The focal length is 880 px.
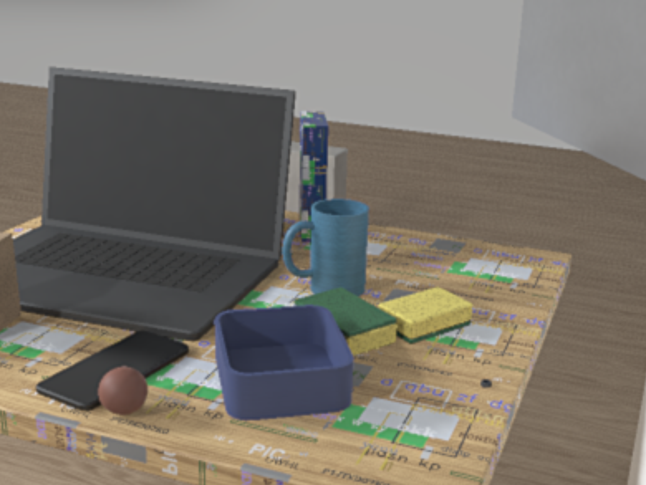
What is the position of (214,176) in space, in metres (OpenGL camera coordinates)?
(-0.141, 0.086, -1.153)

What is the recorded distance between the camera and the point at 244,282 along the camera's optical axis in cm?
106.3

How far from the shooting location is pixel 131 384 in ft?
2.557

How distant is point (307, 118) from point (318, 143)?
0.172ft

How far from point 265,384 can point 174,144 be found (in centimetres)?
48.3

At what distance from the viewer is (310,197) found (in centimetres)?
121.1

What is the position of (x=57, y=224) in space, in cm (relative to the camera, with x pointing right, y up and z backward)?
(-36.7, 2.5, -123.4)

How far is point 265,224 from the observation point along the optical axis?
113.8 cm

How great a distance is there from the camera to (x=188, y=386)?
848 millimetres

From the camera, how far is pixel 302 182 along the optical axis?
47.44 inches

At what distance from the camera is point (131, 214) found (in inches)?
47.10

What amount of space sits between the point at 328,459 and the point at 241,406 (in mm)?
100

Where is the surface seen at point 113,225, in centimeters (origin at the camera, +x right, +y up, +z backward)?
(-28.4, 2.2, -120.7)

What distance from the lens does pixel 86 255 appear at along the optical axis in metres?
1.130

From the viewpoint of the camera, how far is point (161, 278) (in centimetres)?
106.7
